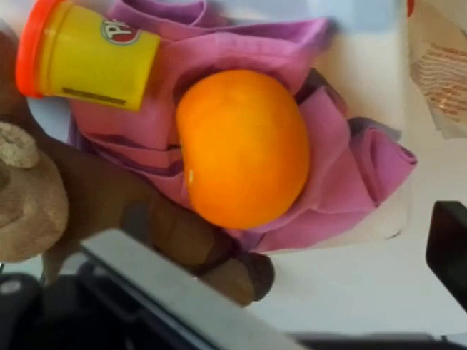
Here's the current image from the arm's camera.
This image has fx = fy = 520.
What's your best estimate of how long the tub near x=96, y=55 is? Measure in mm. 58 millimeters
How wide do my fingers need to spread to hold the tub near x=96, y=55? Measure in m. 0.041 meters
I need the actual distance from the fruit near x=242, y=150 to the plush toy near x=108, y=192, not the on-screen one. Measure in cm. 7.8 centimeters
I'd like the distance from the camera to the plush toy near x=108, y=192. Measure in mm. 263 millimeters
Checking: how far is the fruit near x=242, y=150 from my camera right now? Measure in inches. 8.8 inches
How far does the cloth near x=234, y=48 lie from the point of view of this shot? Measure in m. 0.246 meters
